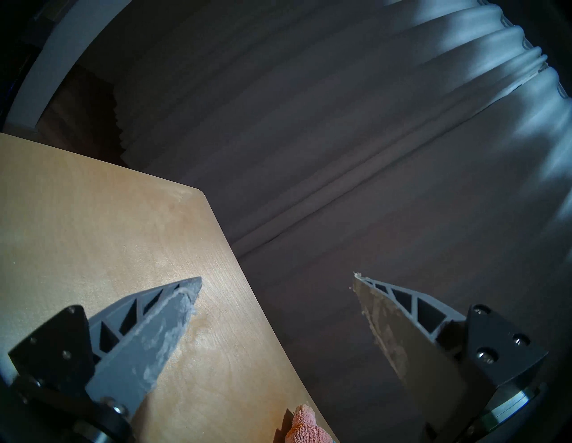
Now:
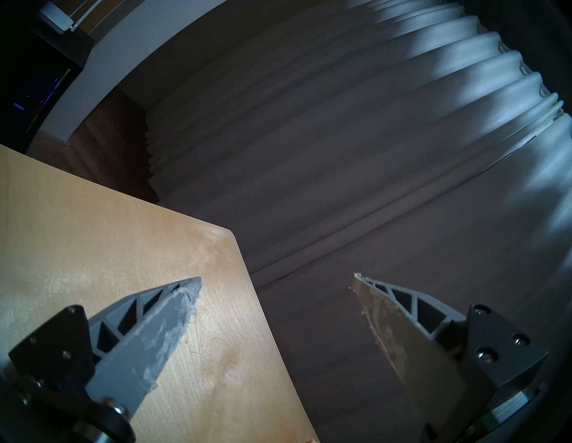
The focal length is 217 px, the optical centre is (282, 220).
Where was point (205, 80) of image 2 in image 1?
[171, 44]
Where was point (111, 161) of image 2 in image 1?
[81, 141]
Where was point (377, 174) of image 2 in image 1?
[360, 124]
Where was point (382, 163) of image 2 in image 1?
[365, 113]
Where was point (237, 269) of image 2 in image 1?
[210, 230]
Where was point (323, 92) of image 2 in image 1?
[297, 43]
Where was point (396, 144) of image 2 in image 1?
[378, 92]
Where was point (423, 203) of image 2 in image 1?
[409, 152]
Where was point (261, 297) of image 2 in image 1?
[250, 263]
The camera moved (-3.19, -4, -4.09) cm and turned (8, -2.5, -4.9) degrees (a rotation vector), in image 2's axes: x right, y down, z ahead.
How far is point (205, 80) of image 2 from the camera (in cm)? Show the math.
Match in image 1: (171, 44)
Lens distortion: too large to triangulate
Depth ≈ 152.7 cm
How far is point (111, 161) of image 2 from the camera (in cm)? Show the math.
Match in image 1: (81, 141)
Lens distortion: too large to triangulate
Depth ≈ 120.6 cm
